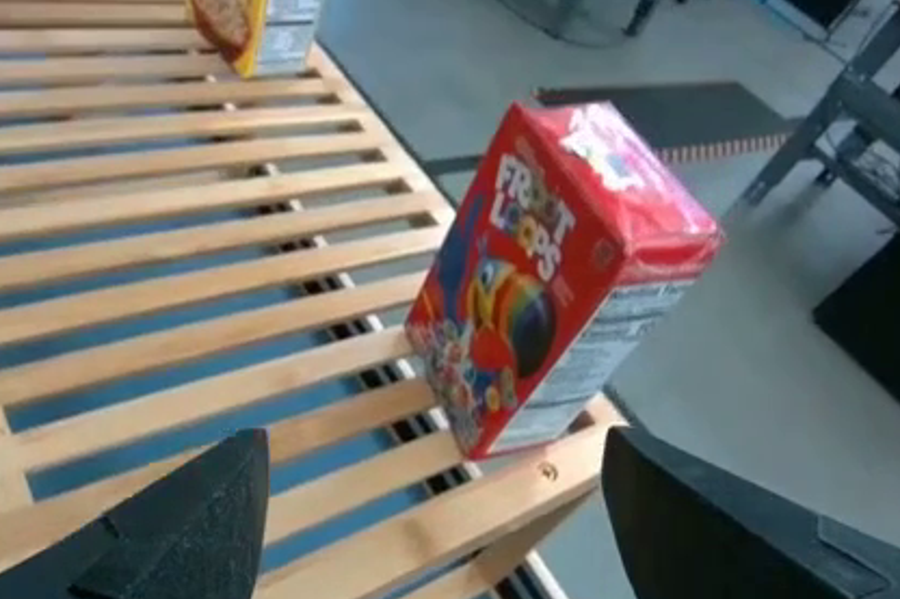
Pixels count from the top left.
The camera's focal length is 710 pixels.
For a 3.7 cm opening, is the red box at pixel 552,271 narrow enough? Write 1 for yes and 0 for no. 0
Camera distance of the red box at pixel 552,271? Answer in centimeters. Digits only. 22
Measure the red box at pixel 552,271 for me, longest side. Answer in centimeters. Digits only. 12
